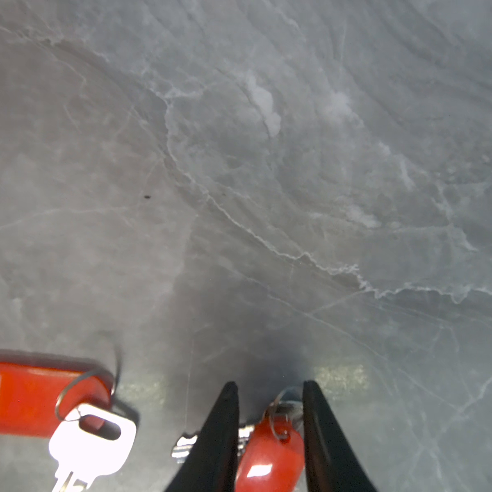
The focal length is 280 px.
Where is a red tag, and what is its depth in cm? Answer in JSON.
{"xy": [5, 398], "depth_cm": 9.4}
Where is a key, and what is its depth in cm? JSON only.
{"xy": [89, 455], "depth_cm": 9.6}
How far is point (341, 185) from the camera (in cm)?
11.3
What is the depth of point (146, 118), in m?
0.106
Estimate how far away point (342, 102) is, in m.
0.115
